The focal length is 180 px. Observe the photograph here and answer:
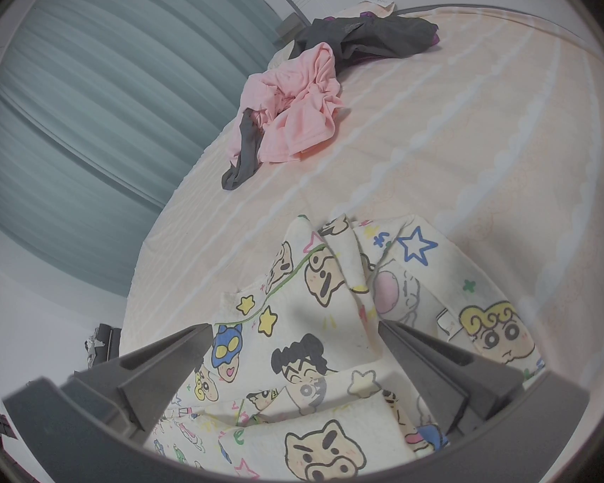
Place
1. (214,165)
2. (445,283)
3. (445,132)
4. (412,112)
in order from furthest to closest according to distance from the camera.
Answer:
(214,165) > (412,112) > (445,132) > (445,283)

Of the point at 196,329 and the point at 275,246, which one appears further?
the point at 275,246

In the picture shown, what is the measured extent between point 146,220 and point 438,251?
1.926 m

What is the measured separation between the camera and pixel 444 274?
3.84 inches

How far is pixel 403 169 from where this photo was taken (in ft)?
0.496

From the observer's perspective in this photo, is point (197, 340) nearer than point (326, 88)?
Yes

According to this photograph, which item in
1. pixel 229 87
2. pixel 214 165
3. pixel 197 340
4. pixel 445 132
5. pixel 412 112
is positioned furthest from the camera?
pixel 229 87

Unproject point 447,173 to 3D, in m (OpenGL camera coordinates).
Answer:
(0.123, 0.056, -0.125)

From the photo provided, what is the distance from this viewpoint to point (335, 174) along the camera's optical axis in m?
0.200

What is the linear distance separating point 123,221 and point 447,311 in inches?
80.28

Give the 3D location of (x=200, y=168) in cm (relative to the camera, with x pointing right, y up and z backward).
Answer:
(-49.1, 35.3, -76.6)

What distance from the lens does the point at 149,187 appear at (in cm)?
116.2

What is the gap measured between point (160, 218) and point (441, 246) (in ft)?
4.280

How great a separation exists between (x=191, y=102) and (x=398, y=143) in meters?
1.456

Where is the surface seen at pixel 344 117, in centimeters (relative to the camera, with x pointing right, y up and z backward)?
(6.7, 18.6, -24.0)

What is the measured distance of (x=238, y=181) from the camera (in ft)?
1.107

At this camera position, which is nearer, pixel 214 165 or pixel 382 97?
pixel 382 97

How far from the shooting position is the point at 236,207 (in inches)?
12.23

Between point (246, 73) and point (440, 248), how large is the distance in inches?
62.51

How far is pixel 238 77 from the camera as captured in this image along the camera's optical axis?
962 millimetres

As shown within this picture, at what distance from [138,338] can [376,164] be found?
739 millimetres

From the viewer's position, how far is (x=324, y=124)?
0.698 ft

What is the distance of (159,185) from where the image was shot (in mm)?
1198
